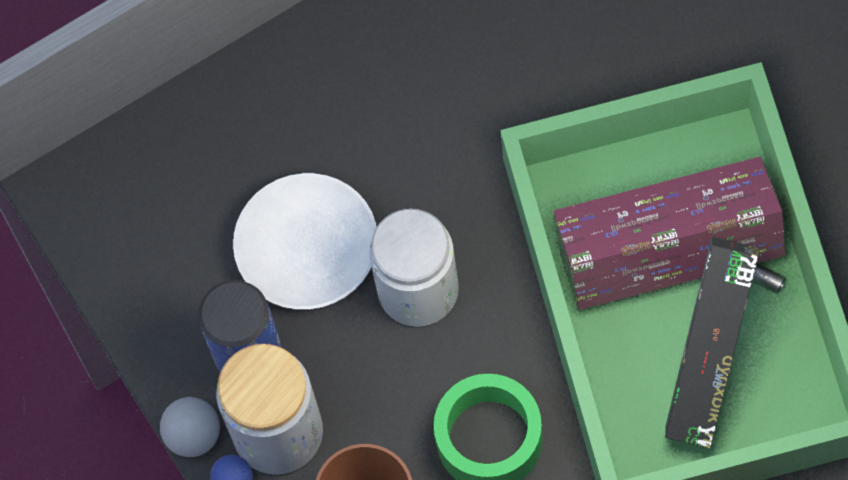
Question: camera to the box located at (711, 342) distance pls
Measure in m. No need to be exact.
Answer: 2.8

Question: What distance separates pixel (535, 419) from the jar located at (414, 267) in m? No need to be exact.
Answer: 0.2

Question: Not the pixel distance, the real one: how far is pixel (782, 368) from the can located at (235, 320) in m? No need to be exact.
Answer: 0.5

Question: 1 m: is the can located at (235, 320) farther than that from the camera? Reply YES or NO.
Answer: YES.

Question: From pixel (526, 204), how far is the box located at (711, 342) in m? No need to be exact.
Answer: 0.2

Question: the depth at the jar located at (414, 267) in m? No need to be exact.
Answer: 2.8

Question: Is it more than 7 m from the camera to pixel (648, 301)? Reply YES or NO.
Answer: NO.

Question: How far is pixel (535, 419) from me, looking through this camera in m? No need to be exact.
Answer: 2.8

